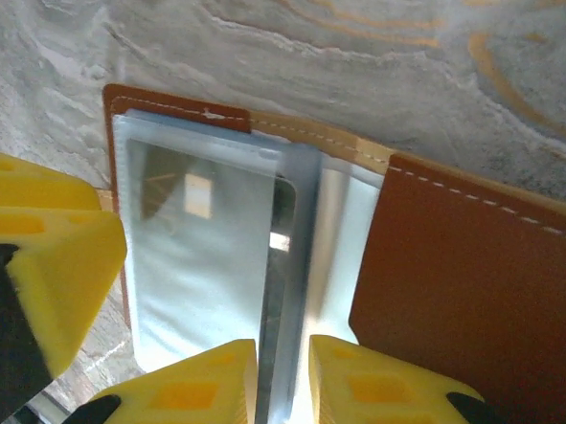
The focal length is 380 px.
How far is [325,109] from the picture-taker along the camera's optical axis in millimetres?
91

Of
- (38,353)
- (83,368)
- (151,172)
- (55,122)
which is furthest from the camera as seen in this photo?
(83,368)

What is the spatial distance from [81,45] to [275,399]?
13.7 cm

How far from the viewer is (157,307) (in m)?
0.123

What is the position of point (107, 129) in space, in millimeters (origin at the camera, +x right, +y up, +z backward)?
(-64, 30, -136)

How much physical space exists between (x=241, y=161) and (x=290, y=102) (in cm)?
2.1

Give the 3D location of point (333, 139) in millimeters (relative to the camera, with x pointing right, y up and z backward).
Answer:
(12, 17, -89)

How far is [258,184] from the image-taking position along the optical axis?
0.287ft

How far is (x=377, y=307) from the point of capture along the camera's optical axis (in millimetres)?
81

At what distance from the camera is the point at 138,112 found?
0.356ft

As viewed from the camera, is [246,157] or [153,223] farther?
[153,223]

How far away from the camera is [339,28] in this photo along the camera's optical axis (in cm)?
8.4

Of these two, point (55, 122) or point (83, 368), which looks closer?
point (55, 122)

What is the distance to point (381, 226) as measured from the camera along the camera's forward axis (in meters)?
0.076

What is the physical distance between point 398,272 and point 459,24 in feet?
0.163

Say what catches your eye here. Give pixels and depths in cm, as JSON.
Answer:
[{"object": "dark credit card", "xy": [276, 299], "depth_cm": 9.7}, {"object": "pale card", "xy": [201, 251], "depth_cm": 10.4}]

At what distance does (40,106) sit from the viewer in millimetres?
156

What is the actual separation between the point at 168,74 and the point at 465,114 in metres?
0.085
